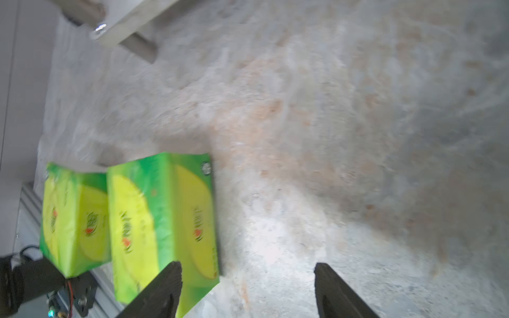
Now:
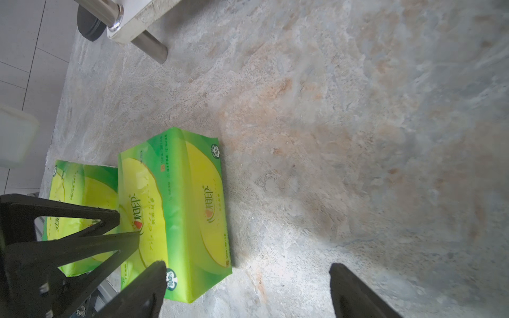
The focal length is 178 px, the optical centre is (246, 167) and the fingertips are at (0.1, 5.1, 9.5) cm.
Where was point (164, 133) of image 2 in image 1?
[154, 155]
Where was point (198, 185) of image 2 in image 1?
[187, 208]
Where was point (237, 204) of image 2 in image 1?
[226, 219]
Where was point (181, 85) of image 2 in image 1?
[172, 91]
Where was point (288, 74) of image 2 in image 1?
[278, 95]
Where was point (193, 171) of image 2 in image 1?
[183, 195]
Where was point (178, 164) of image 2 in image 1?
[168, 190]
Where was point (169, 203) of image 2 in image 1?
[159, 227]
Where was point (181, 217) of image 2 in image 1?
[171, 241]
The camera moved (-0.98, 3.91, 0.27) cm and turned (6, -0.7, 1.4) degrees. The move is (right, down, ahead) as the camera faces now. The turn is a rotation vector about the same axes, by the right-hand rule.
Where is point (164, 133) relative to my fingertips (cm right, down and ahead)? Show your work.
In image 1: (154, 155)
Lens distortion: small
Corrected for the turn = (154, 155) rotated by (-6, 0.7, -1.4) degrees = (157, 176)
Shift in y = 176 - 133 = 43 px
Pixels from centre = 176 - 167 = 9 px
Depth = (focal length * move down - pixels from centre * move ahead) / shift = (178 * 3.91 - 9 * 0.27) / 43 = (695.98 - 2.43) / 43 = 693.55 / 43 = 16.1 cm
Right of the camera: about -7.4 cm
Down from the camera: about -2.9 cm
From the fingertips = (right, down, depth) - fingertips = (-7.4, -2.9, 16.1) - (0.1, 5.1, 9.5) = (-7.5, -8.0, 6.6) cm
Is that point where the fingertips would close? no
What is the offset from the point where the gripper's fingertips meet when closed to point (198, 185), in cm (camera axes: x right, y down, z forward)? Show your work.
In image 1: (187, 208)
Lens distortion: small
Corrected for the turn = (187, 208) rotated by (-6, 0.7, -1.4) degrees = (189, 229)
Shift in y = 229 - 185 = 44 px
Pixels from centre = 229 - 167 = 62 px
Depth = (focal length * move down - pixels from centre * move ahead) / shift = (178 * 3.91 - 62 * 0.27) / 44 = (695.98 - 16.74) / 44 = 679.24 / 44 = 15.4 cm
Right of the camera = (x - centre x) * depth / focal length = (198 - 246) * 15.4 / 178 = -4.2 cm
Down from the camera = (y - centre y) * depth / focal length = (185 - 167) * 15.4 / 178 = 1.6 cm
From the fingertips = (right, down, depth) - fingertips = (-4.2, 1.6, 15.4) - (0.1, 5.1, 9.5) = (-4.3, -3.5, 5.9) cm
Is that point where the fingertips would close? no
